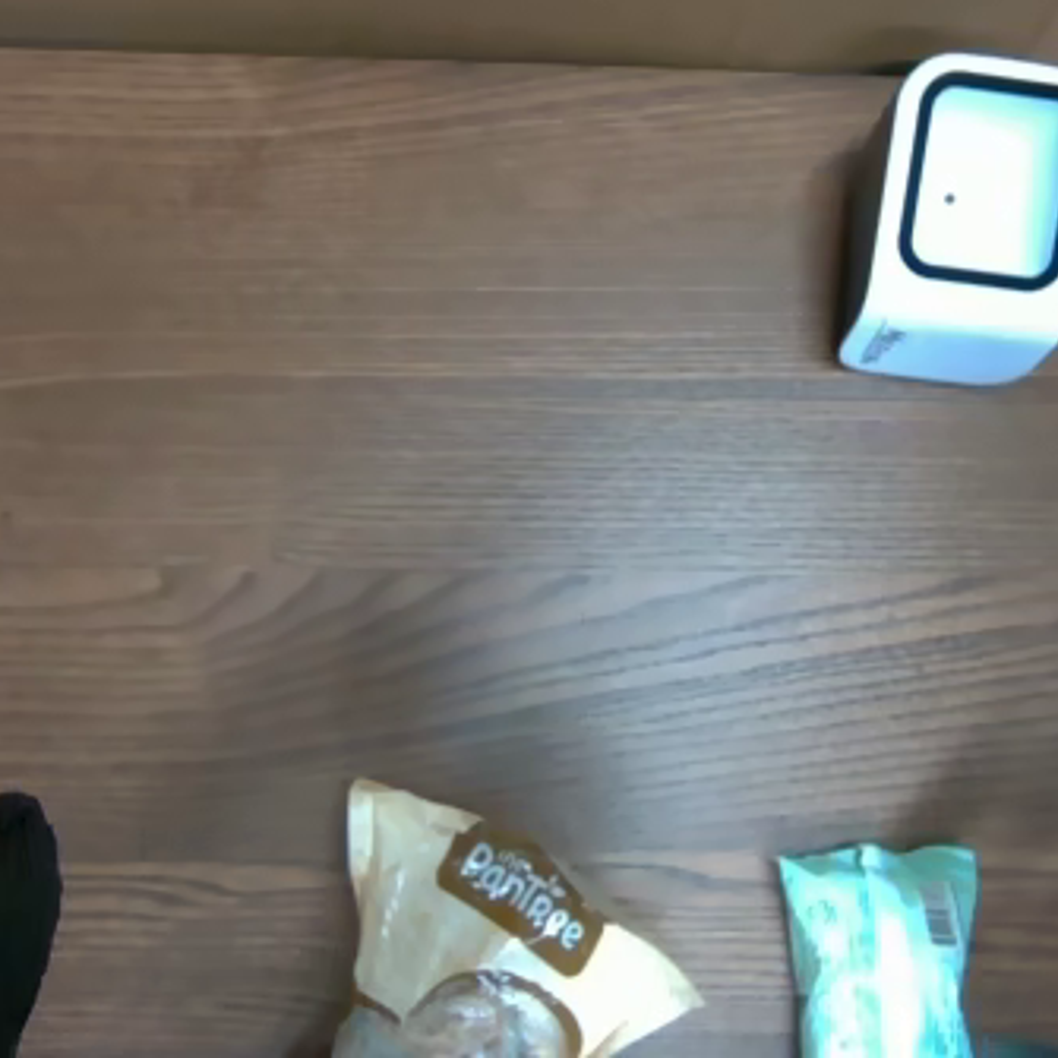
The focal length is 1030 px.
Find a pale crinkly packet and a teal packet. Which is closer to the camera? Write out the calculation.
Pale crinkly packet: at (503, 974), depth ~ 38.1 cm
Teal packet: at (882, 904), depth ~ 42.2 cm
Comparison: 38.1 < 42.2
Answer: pale crinkly packet
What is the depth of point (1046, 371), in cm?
49.3
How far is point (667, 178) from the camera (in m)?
0.50
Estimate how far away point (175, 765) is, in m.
0.44
